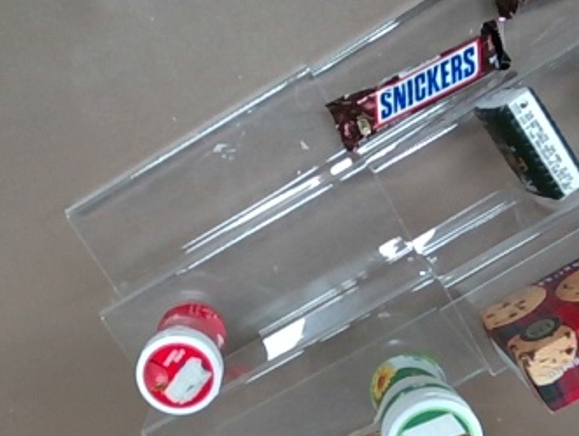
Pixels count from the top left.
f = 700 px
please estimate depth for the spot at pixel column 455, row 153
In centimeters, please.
About 57.5 cm.
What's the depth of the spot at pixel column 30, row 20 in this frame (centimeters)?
About 55.4 cm.
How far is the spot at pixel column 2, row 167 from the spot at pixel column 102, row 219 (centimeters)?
About 8.9 cm.
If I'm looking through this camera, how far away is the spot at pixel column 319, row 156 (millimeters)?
About 564 mm.
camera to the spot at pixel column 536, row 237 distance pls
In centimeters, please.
About 57.4 cm.
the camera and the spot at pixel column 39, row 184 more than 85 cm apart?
No.
